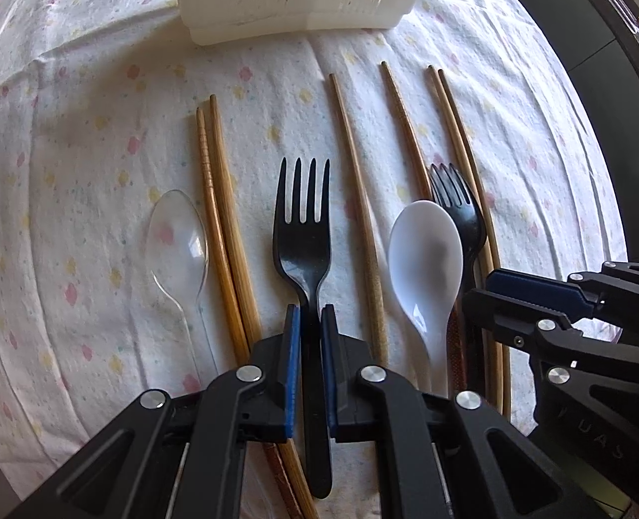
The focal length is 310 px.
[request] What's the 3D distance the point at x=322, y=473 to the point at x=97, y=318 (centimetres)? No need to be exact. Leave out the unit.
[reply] 13
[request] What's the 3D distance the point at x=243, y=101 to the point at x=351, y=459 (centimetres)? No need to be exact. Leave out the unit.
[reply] 19
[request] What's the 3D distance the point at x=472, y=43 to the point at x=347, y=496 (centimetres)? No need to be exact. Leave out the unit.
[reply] 31
